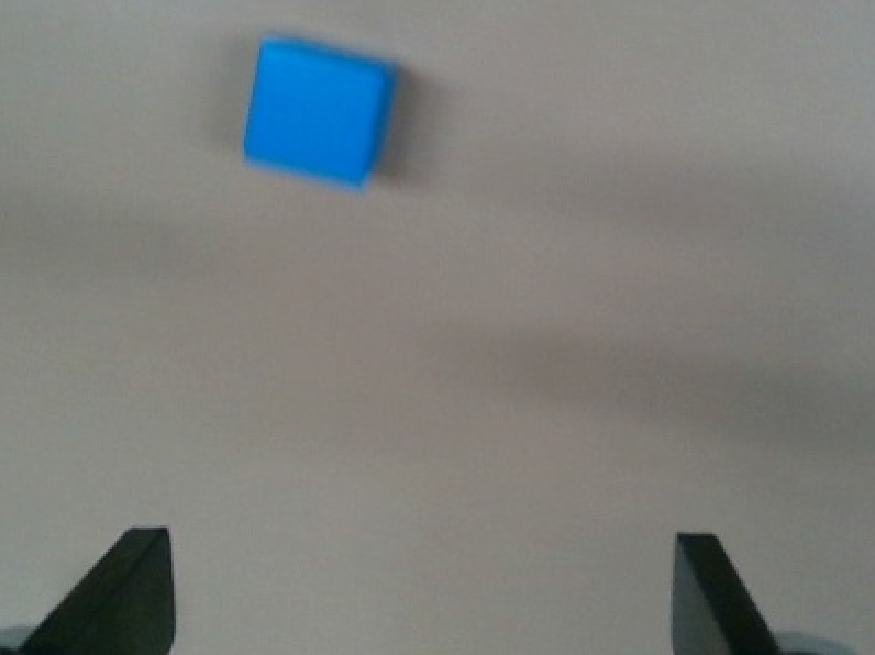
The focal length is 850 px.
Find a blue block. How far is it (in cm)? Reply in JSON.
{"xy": [319, 100], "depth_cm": 33.6}
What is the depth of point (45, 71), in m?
0.37
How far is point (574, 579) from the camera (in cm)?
44.5
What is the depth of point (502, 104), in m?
0.37
